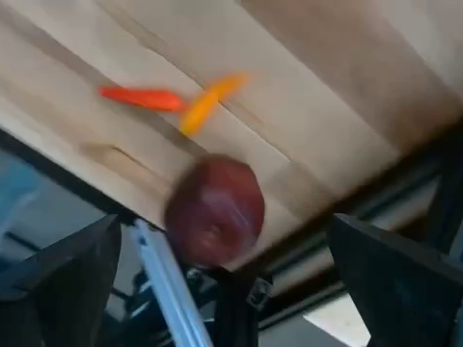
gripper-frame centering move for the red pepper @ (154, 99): 4 cm left; 3 cm up
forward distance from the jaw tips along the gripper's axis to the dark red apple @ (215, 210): 7 cm
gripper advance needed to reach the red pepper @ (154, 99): 11 cm
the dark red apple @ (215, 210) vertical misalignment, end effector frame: 3 cm down
